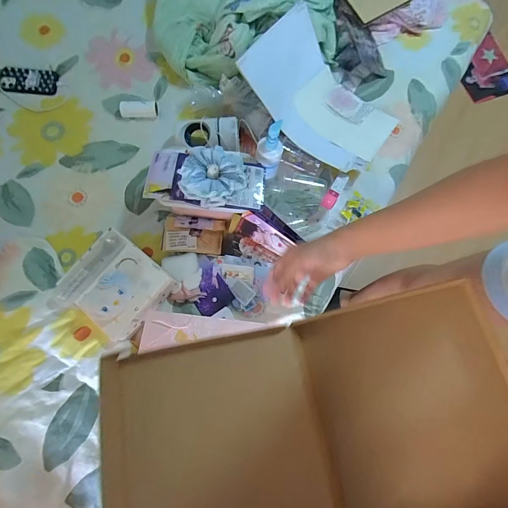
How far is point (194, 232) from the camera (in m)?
0.840
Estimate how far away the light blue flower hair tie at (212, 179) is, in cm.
71.8
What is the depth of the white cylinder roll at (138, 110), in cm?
94.2
